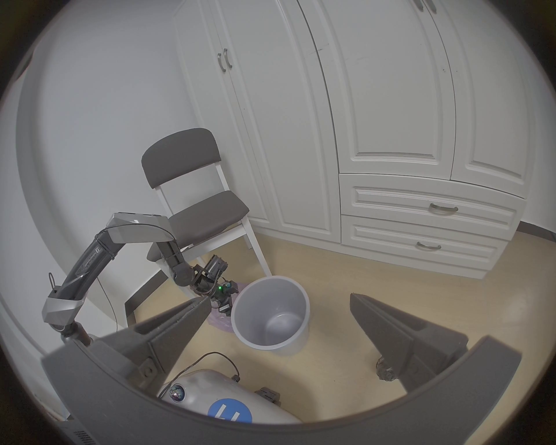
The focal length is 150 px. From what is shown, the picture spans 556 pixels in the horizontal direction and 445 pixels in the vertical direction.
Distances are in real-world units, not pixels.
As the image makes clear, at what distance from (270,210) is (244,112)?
53.2cm

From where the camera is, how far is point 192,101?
0.68 m

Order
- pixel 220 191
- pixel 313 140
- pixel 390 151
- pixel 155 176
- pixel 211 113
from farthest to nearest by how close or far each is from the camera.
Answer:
pixel 220 191
pixel 211 113
pixel 155 176
pixel 313 140
pixel 390 151

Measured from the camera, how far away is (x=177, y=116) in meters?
0.78

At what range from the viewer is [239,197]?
0.98m

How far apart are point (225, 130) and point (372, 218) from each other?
0.83 meters

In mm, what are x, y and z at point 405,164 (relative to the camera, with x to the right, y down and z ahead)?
(407, -186, 369)

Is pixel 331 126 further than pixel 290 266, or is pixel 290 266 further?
pixel 290 266

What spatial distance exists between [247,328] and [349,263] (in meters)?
0.56

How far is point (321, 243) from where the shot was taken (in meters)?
0.81

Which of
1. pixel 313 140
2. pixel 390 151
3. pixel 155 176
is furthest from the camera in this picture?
pixel 155 176

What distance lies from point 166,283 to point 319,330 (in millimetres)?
1042

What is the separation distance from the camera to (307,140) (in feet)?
1.69

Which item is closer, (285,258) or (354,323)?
(354,323)

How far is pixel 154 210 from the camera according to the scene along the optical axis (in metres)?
0.82

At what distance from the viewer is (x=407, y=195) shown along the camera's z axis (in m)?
0.41

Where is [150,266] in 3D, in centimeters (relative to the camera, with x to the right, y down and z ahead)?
(-88.6, 29.8, 81.9)

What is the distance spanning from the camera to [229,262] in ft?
3.06

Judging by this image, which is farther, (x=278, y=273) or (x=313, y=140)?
(x=278, y=273)

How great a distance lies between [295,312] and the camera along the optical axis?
0.53 meters

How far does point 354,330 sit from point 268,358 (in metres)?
0.33

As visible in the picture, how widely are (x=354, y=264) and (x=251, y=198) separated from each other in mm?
694

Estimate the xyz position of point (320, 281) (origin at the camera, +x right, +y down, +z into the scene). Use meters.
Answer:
(0.200, 0.274, 0.668)
